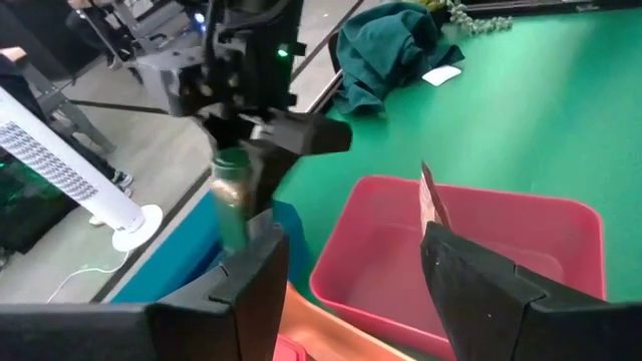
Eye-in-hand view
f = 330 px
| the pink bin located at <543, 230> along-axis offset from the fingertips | 14 centimetres |
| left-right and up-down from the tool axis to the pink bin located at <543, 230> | 17 centimetres right / 7 centimetres down |
